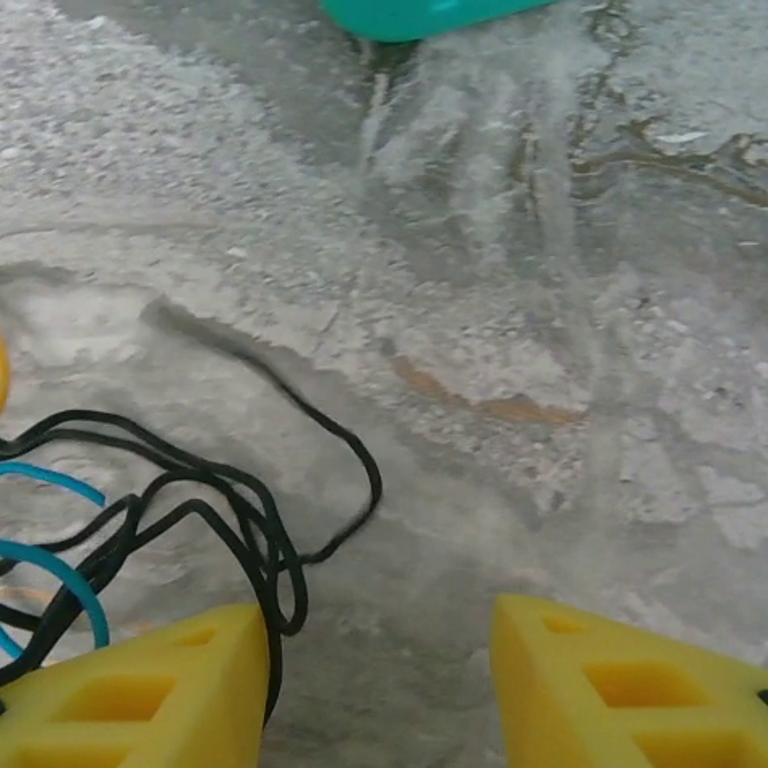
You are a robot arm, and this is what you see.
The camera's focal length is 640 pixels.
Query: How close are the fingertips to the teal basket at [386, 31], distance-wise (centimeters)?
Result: around 10.7 centimeters
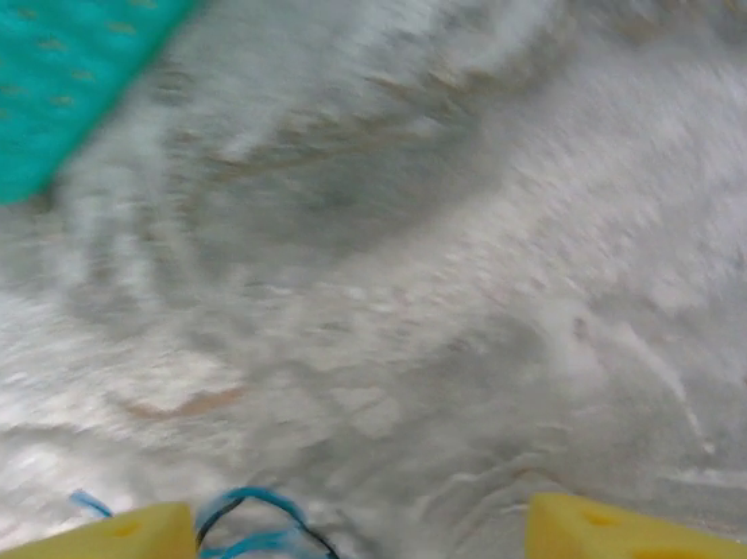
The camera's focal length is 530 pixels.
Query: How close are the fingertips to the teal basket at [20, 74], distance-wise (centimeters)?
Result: around 11.5 centimeters
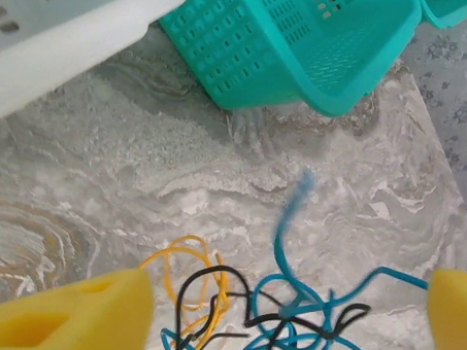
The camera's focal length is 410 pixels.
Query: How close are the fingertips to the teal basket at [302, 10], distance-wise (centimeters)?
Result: around 38.8 centimeters
